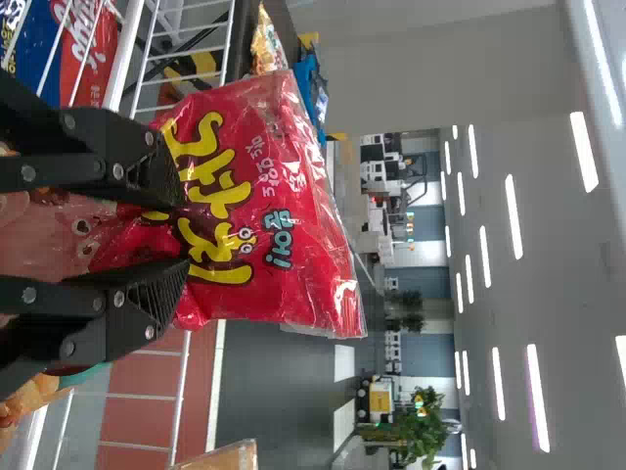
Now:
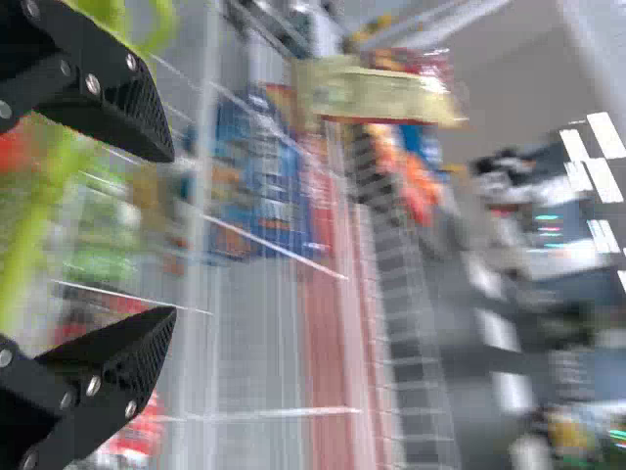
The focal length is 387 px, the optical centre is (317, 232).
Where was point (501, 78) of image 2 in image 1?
[409, 55]
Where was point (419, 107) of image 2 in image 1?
out of view
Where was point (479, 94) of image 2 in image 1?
[385, 65]
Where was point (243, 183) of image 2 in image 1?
out of view
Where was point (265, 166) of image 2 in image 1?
out of view
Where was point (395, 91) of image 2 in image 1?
out of view
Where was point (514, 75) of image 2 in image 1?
[421, 56]
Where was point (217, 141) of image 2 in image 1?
out of view
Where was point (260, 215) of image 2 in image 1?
out of view
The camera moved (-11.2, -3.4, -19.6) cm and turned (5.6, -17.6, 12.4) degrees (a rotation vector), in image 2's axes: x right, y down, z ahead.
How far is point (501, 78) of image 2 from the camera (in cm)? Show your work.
Match in image 1: (409, 55)
Lens distortion: small
Corrected for the turn = (409, 55) rotated by (-5.6, 17.6, -12.4) degrees = (499, 52)
Disparity in y = 52 - 78 = -26 px
Pixels from centre = 52 - 232 = -180 px
Depth = (focal length * move down - pixels from centre * move ahead) / disparity = (387 * (-3.4) - (-180) * (-19.6)) / (-26) = (-1315.8 - 3528) / (-26) = -4843.8 / (-26) = 186.3 cm
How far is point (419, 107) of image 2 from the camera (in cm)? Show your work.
Match in image 1: out of view, so can't triangulate
Estimated depth ~ 50.0 cm
